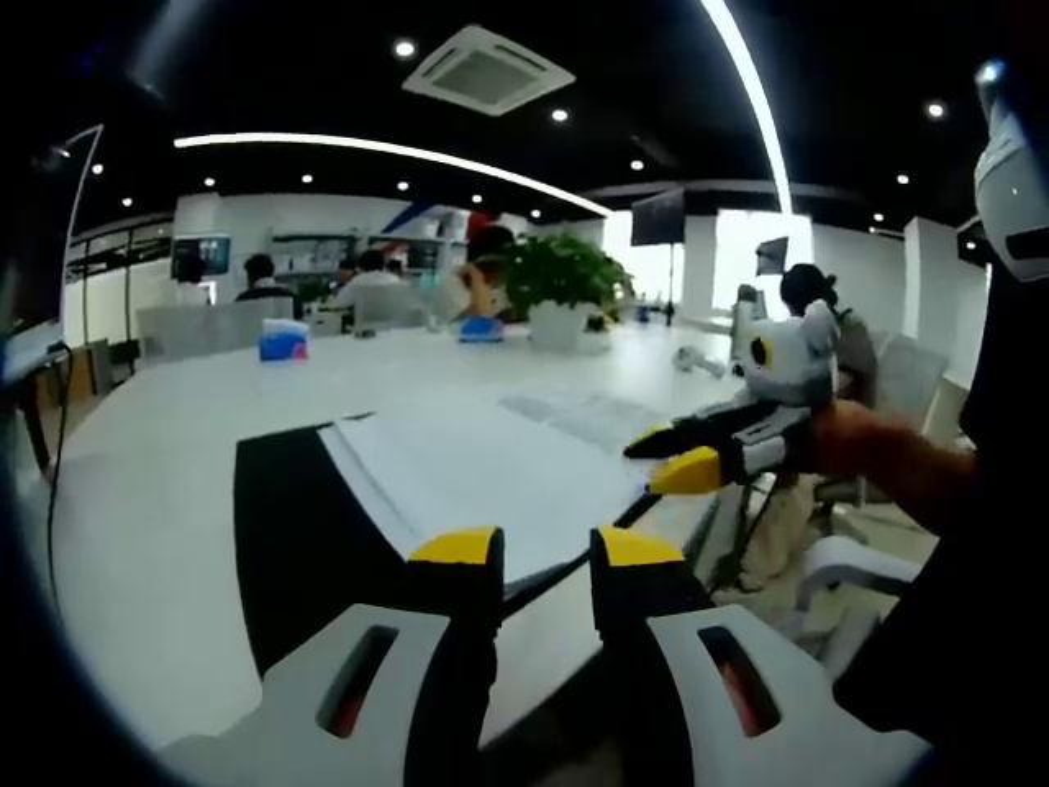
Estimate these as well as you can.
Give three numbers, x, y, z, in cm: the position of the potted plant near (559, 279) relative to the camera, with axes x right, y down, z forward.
(4.7, -24.8, 80.3)
